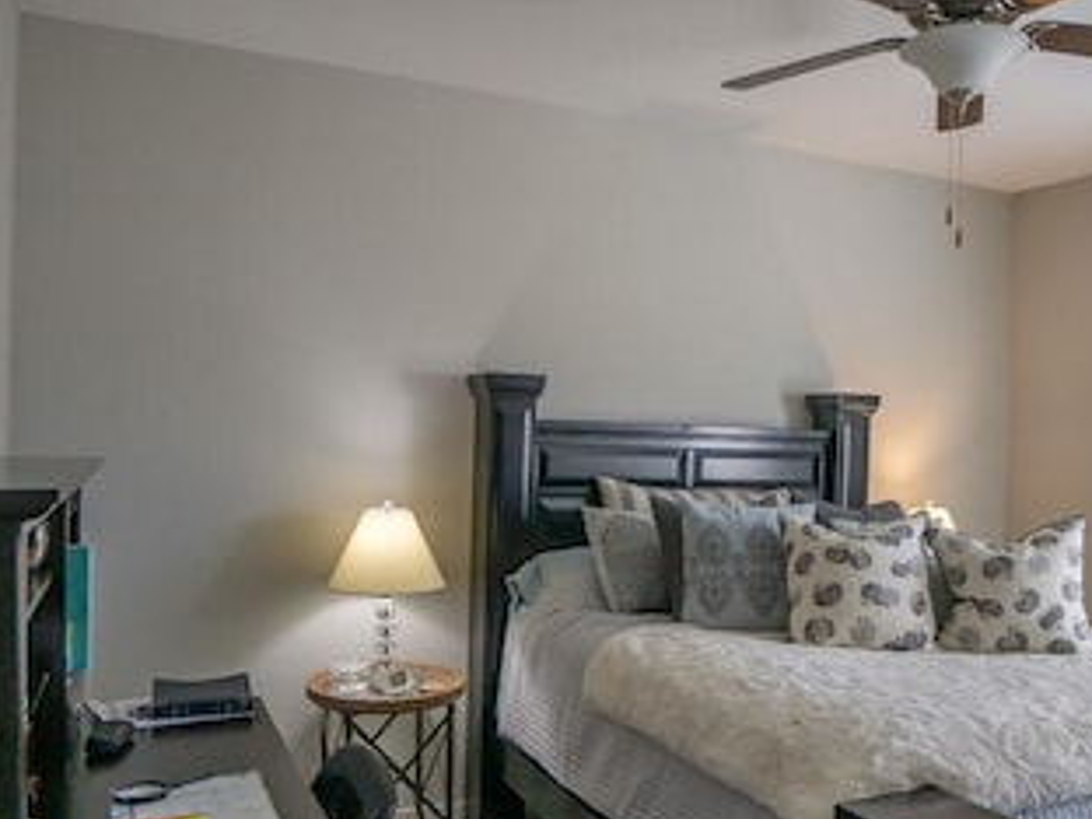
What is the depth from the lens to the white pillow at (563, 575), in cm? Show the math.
Edge pixels: (507, 579), (597, 579)
Physical size across the view ≈ 31.1 cm
Apparent size = 597 − 507 = 90 px
Focal length ≈ 1000 px
Distance = focal length × physical size / apparent size = 1000 × 31.1 / 90 = 345.6 cm
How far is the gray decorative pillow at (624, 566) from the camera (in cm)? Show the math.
Edge pixels: (618, 509), (631, 613)
Physical size across the view ≈ 35.4 cm
Apparent size = √((631 − 618)² + (613 − 509)²) = 105 px
Distance = focal length × physical size / apparent size = 1000 × 35.4 / 105 = 337.1 cm
